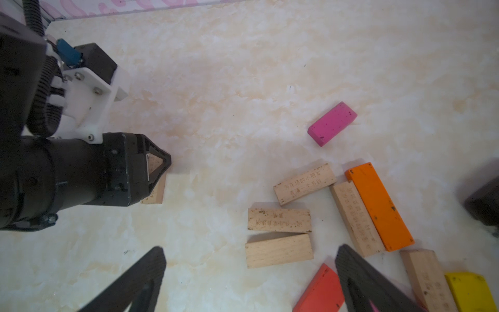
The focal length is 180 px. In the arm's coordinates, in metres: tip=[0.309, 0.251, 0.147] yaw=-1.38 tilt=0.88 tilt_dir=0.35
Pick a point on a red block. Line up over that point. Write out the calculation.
Red block: at (321, 291)
Going straight down, the gripper lands at: (266, 245)
Error right in the picture ~ 0.057 m
Error up in the picture ~ -0.039 m
Picture right, in the arm's axes = (cos(yaw), sin(yaw)) = (cos(-1.38), sin(-1.38)) = (0.190, -0.982)
Picture up, in the arm's axes = (-sin(yaw), cos(yaw)) = (0.982, 0.190)
Move = error right * picture right + error up * picture up = 0.057 * (0.190, -0.982) + (-0.039) * (0.982, 0.190) = (-0.027, -0.063) m
New position = tip + move = (0.309, 0.251) + (-0.027, -0.063) = (0.282, 0.188) m
Distance to move = sqrt((-0.027)**2 + (-0.063)**2) = 0.069 m
Already lined up (within 0.02 m)? 0.069 >= 0.02, so no
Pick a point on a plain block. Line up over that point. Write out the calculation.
Plain block: at (280, 250)
Going straight down, the gripper lands at: (266, 245)
Error right in the picture ~ 0.016 m
Error up in the picture ~ -0.004 m
Picture right, in the arm's axes = (cos(yaw), sin(yaw)) = (cos(-1.38), sin(-1.38)) = (0.190, -0.982)
Picture up, in the arm's axes = (-sin(yaw), cos(yaw)) = (0.982, 0.190)
Move = error right * picture right + error up * picture up = 0.016 * (0.190, -0.982) + (-0.004) * (0.982, 0.190) = (-0.001, -0.016) m
New position = tip + move = (0.309, 0.251) + (-0.001, -0.016) = (0.308, 0.235) m
Distance to move = sqrt((-0.001)**2 + (-0.016)**2) = 0.016 m
Already lined up (within 0.02 m)? 0.016 < 0.02, so yes
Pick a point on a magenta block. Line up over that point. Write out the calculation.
Magenta block: at (332, 124)
Going straight down, the gripper lands at: (266, 245)
Error right in the picture ~ 0.094 m
Error up in the picture ~ 0.142 m
Picture right, in the arm's axes = (cos(yaw), sin(yaw)) = (cos(-1.38), sin(-1.38)) = (0.190, -0.982)
Picture up, in the arm's axes = (-sin(yaw), cos(yaw)) = (0.982, 0.190)
Move = error right * picture right + error up * picture up = 0.094 * (0.190, -0.982) + 0.142 * (0.982, 0.190) = (0.157, -0.065) m
New position = tip + move = (0.309, 0.251) + (0.157, -0.065) = (0.466, 0.186) m
Distance to move = sqrt(0.157**2 + (-0.065)**2) = 0.170 m
Already lined up (within 0.02 m)? 0.170 >= 0.02, so no
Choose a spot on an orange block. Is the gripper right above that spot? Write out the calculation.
Orange block: at (380, 207)
Going straight down, the gripper lands at: (266, 245)
Error right in the picture ~ 0.130 m
Error up in the picture ~ 0.039 m
Picture right, in the arm's axes = (cos(yaw), sin(yaw)) = (cos(-1.38), sin(-1.38)) = (0.190, -0.982)
Picture up, in the arm's axes = (-sin(yaw), cos(yaw)) = (0.982, 0.190)
Move = error right * picture right + error up * picture up = 0.130 * (0.190, -0.982) + 0.039 * (0.982, 0.190) = (0.063, -0.120) m
New position = tip + move = (0.309, 0.251) + (0.063, -0.120) = (0.372, 0.131) m
Distance to move = sqrt(0.063**2 + (-0.120)**2) = 0.136 m
Lined up (within 0.02 m)? 0.136 >= 0.02, so no
